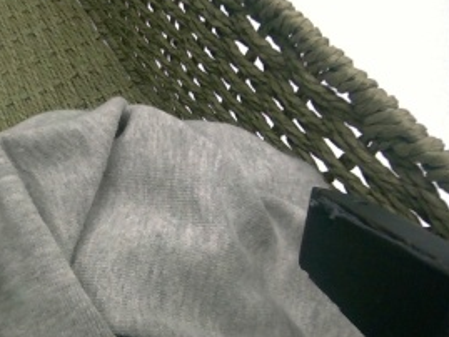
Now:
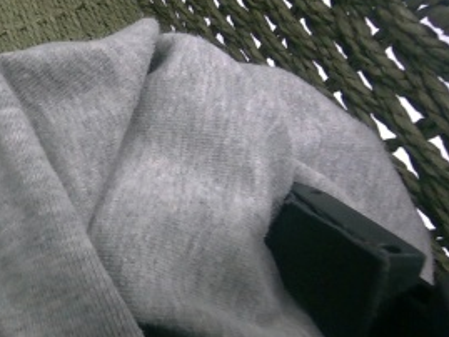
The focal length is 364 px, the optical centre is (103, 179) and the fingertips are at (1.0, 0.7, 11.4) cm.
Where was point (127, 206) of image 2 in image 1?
[99, 246]
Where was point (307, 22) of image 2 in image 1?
[251, 83]
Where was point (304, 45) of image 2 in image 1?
[251, 100]
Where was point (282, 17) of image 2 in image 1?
[232, 79]
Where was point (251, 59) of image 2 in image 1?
[216, 111]
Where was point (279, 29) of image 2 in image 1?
[232, 88]
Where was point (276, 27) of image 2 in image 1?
[230, 87]
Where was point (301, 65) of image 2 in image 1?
[252, 116]
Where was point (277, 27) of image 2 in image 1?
[231, 87]
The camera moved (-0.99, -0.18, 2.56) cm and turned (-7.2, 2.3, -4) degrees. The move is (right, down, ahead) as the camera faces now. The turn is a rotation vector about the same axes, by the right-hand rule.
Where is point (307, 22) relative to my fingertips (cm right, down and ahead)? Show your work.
In image 1: (251, 83)
Lens distortion: small
Corrected for the turn = (251, 83) rotated by (7.2, -2.3, 4) degrees = (248, 45)
Parallax in x = 248 − 307 = -59 px
Pixels from centre = 248 − 103 = 145 px
Depth = (focal length × move right − pixels from centre × move ahead) ÷ parallax = (364 × (-0.99) − 145 × 2.56) ÷ (-59) = (-360.36 − 371.2) ÷ (-59) = -731.56 ÷ (-59) = 12.4 cm
Right of the camera ≈ 7.1 cm
Down from the camera ≈ -5.4 cm
Offset = (right, down, depth) − fingertips = (7.1, -5.4, 12.4) − (1.0, 0.7, 11.4) = (6.1, -6.1, 1.0) cm
Is that point where the fingertips would close? no
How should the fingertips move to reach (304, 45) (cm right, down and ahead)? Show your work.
In image 1: (251, 100)
Lens distortion: small
Corrected for the turn = (251, 100) rotated by (7.2, -2.3, 4) degrees = (246, 63)
Parallax in x = 246 − 304 = -58 px
Pixels from centre = 246 − 103 = 143 px
Depth = (focal length × move right − pixels from centre × move ahead) ÷ parallax = (364 × (-0.99) − 143 × 2.56) ÷ (-58) = (-360.36 − 366.08) ÷ (-58) = -726.44 ÷ (-58) = 12.5 cm
Right of the camera = (x − centre x) × depth ÷ focal length = (304 − 103) × 12.5 ÷ 364 = 6.9 cm
Down from the camera = (y − centre y) × depth ÷ focal length = (45 − 179) × 12.5 ÷ 364 = -4.6 cm
Offset = (right, down, depth) − fingertips = (6.9, -4.6, 12.5) − (1.0, 0.7, 11.4) = (5.9, -5.3, 1.1) cm
Is that point where the fingertips would close? no
